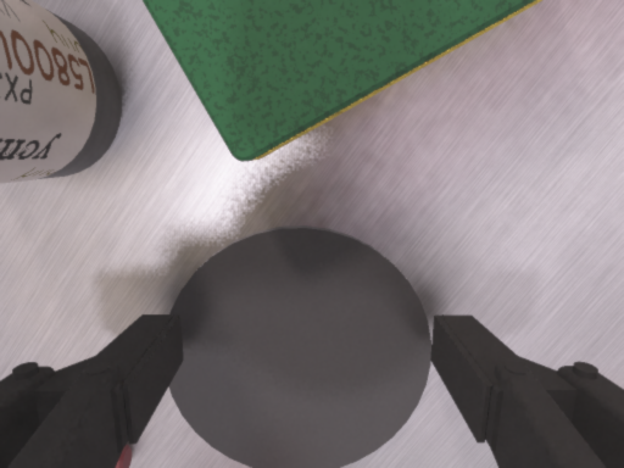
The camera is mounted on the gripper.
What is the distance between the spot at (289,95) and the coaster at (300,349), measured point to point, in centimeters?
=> 7.9 centimeters.
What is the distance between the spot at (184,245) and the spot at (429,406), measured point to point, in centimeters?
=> 9.9 centimeters.
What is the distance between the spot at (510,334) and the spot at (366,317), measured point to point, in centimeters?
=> 5.0 centimeters.
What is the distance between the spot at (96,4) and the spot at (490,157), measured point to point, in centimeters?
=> 12.1 centimeters.
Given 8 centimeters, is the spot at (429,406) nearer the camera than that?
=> No.
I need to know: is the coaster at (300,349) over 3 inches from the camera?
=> Yes.
